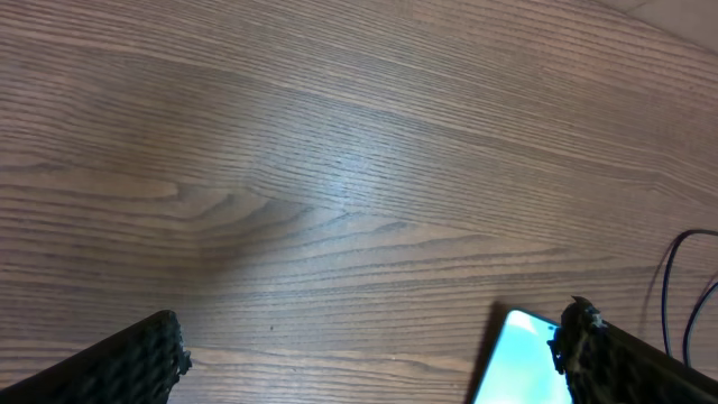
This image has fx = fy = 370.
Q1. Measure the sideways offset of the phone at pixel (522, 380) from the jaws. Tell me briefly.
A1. Estimate: 162 millimeters right.

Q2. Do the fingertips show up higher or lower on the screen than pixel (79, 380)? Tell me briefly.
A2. In the image, the fingertips appear higher than pixel (79, 380).

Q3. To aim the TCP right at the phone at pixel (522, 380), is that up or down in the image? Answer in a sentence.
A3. Shift down, then it points at the phone at pixel (522, 380).

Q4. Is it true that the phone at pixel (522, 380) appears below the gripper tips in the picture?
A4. Yes.

